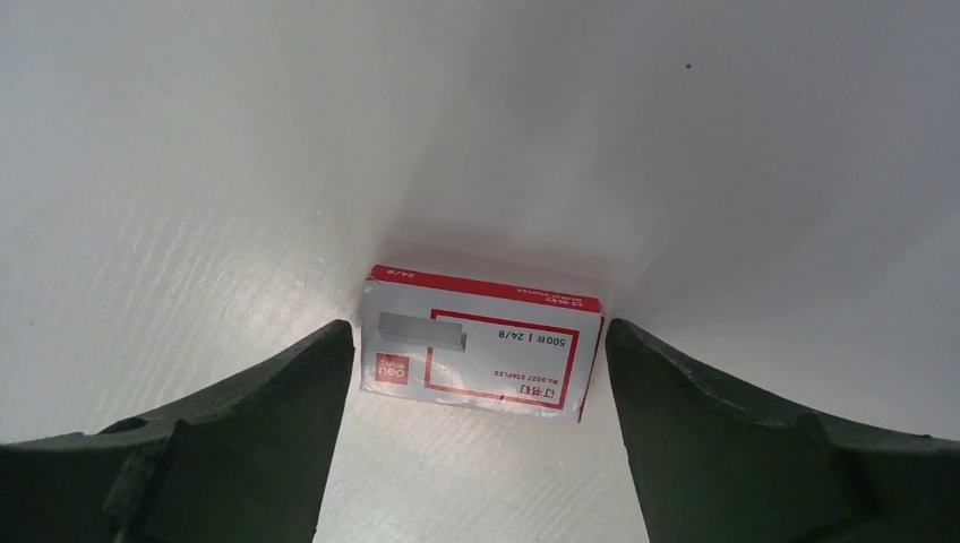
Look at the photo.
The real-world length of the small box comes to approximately 69 millimeters.
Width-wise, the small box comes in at 39 millimeters.
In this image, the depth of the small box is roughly 145 millimeters.
